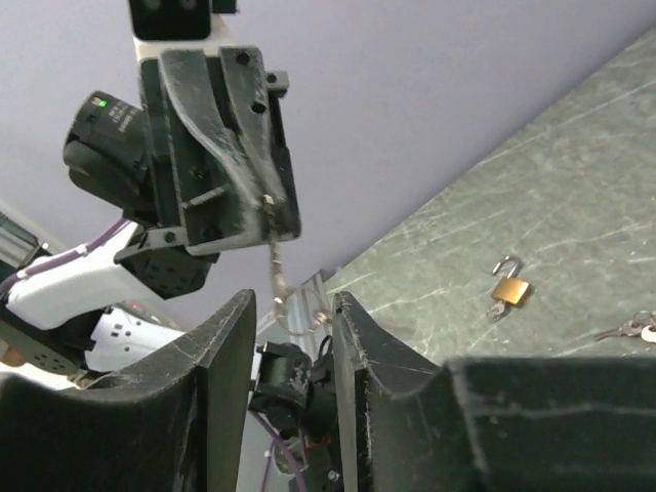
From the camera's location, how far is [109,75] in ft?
2.034

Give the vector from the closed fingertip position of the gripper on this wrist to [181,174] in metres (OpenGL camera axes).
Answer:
(-0.059, 0.052, -0.060)

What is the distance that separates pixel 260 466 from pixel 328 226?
0.398 meters

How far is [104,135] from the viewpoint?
0.918 feet

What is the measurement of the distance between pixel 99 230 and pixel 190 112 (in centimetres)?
64.3

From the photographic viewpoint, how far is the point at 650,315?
17.02 inches

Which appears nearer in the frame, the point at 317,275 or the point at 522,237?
the point at 522,237

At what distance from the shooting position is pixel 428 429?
4.0 cm

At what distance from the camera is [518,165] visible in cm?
68.0

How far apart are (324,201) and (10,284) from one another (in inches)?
18.50

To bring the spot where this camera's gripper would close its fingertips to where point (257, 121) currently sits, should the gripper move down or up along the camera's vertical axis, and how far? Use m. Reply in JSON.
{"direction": "up", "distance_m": 0.075}

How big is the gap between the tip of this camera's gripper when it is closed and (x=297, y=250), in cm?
66.6

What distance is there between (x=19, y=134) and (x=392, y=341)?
0.751m

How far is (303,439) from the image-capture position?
60.2 cm

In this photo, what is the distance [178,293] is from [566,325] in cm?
40.1

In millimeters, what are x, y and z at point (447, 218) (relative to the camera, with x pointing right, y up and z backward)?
(188, 43, -711)

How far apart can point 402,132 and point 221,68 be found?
1.778 ft

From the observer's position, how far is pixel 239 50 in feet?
0.727

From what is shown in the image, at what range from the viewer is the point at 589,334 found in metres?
0.464

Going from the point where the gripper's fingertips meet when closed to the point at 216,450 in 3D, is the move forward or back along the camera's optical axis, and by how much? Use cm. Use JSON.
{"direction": "back", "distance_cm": 6.4}

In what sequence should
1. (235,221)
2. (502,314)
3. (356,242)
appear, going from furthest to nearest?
(356,242)
(502,314)
(235,221)

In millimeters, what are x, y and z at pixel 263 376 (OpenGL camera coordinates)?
(-76, -154, -522)

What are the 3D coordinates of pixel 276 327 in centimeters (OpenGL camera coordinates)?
(-9.8, -15.3, -83.4)

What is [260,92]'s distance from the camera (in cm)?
21.4

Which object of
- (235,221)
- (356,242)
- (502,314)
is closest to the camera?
(235,221)

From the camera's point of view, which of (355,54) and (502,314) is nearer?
(502,314)

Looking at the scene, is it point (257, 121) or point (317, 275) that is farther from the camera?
point (317, 275)
